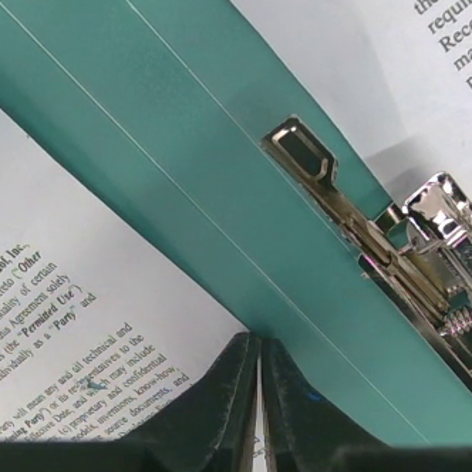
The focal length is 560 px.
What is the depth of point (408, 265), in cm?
13.0
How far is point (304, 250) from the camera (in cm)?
13.6
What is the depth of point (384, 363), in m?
0.15
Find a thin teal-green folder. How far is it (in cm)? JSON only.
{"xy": [101, 40], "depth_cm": 11.6}
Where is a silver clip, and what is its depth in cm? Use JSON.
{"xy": [431, 250], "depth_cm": 12.7}
